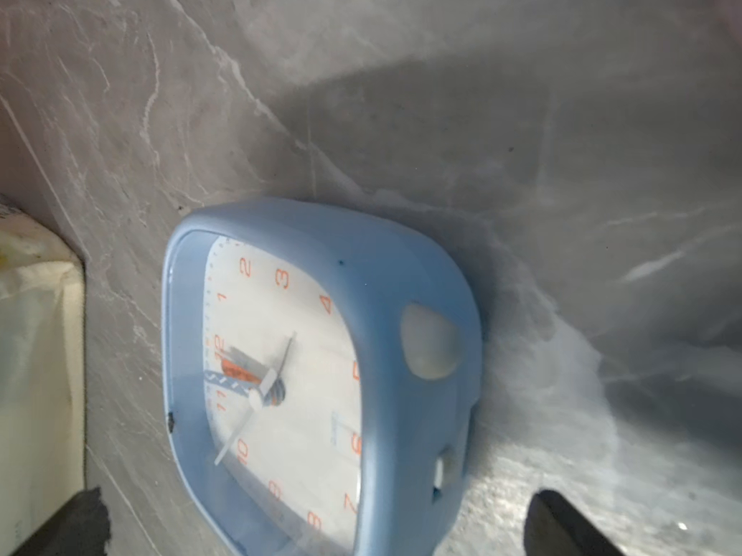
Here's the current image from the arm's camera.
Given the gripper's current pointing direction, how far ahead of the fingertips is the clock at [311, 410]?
The clock at [311, 410] is 2.7 centimetres ahead.
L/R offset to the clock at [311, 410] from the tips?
0.2 centimetres to the left or so.
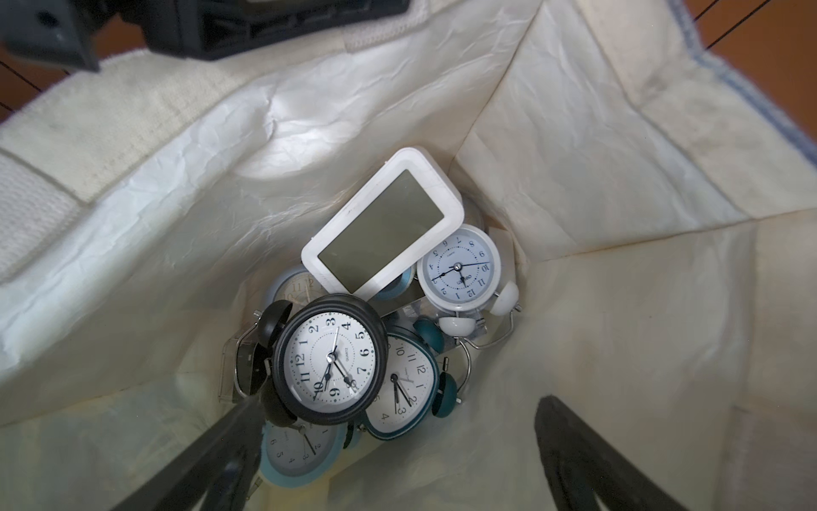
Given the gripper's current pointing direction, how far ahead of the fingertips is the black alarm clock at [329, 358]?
The black alarm clock at [329, 358] is 9.6 centimetres ahead.
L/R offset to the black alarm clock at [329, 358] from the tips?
5.5 centimetres to the left or so.
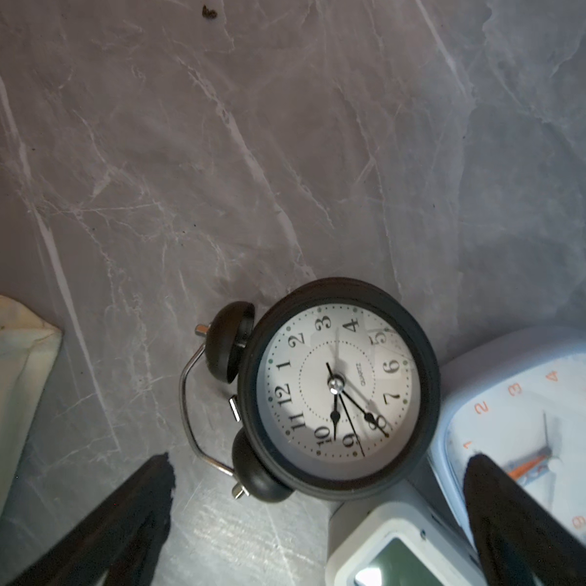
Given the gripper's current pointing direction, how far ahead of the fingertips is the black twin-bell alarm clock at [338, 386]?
The black twin-bell alarm clock at [338, 386] is 4.4 centimetres ahead.
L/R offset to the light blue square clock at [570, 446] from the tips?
10.7 centimetres to the right or so.
